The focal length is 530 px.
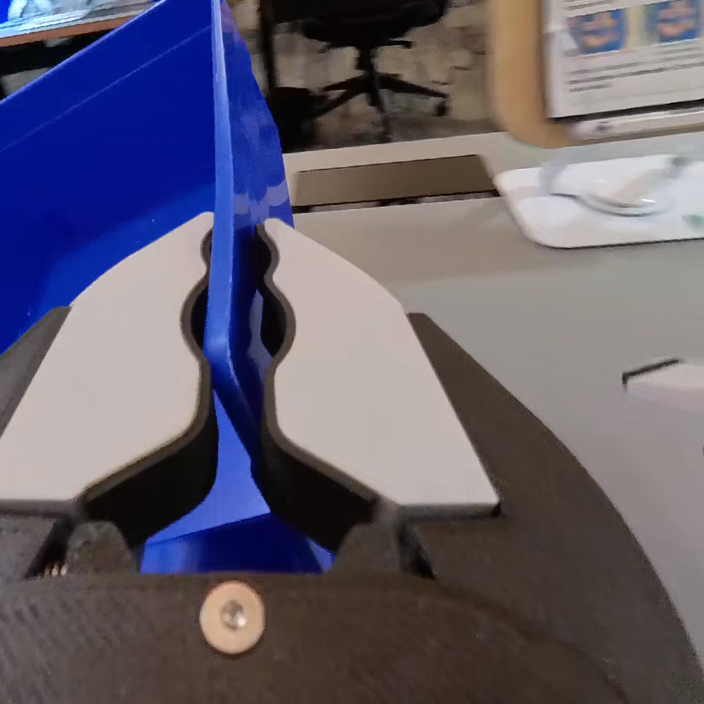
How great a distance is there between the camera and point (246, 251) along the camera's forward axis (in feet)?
0.390

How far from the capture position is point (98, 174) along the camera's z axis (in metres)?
0.321

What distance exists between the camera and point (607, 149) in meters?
0.732

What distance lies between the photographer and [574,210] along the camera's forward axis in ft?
2.080

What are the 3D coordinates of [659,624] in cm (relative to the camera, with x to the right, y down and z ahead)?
(2.9, 2.5, 6.7)

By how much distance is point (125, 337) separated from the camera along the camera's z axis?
0.083 m

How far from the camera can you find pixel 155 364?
0.080m

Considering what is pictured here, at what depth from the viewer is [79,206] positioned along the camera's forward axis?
0.332 meters

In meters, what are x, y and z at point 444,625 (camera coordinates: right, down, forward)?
(0.007, 0.024, 0.058)

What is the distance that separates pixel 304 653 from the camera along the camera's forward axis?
5.4 cm

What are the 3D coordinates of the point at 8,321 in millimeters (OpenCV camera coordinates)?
(-210, -19, 291)

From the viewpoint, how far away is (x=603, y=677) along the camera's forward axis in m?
0.062
